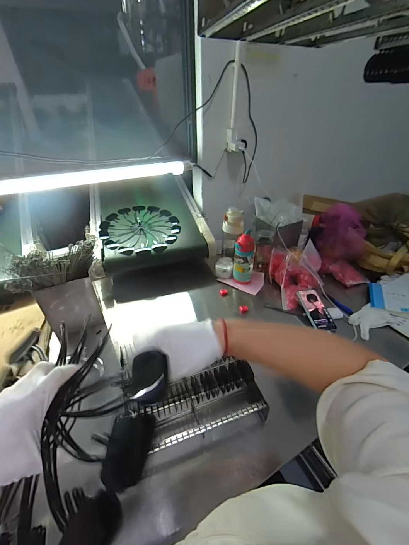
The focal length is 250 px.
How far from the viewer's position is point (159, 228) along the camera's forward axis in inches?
42.01

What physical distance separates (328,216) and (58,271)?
107.2 centimetres

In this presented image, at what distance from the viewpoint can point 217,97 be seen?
0.953 meters

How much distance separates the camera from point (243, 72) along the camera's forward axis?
0.930 metres

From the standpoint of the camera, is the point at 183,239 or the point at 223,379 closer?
the point at 223,379

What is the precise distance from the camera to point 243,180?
1.185m

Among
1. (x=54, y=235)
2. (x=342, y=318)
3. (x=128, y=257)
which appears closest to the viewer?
(x=342, y=318)

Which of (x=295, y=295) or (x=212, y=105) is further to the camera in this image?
(x=212, y=105)

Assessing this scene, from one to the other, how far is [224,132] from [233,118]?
0.201 ft

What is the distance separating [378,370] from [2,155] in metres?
1.889

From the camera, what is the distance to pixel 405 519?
0.542 feet

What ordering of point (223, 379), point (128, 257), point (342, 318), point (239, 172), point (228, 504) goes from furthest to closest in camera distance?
point (239, 172) > point (128, 257) > point (342, 318) > point (223, 379) > point (228, 504)

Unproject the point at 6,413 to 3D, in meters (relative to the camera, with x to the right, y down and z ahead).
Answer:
(-0.210, 0.150, 0.263)

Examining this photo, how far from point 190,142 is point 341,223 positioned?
726mm

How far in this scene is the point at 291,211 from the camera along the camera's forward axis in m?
1.030

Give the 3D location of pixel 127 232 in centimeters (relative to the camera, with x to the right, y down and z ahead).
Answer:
(-31.6, -16.3, 102.6)

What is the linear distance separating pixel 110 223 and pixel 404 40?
1.018 metres

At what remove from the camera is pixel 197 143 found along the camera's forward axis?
1049 millimetres

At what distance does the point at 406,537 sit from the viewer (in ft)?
0.524

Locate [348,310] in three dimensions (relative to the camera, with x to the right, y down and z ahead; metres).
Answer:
(0.500, 0.134, 0.864)

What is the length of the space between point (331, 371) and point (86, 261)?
2.135 feet

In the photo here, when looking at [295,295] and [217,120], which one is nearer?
[295,295]

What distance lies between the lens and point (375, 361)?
0.309 m
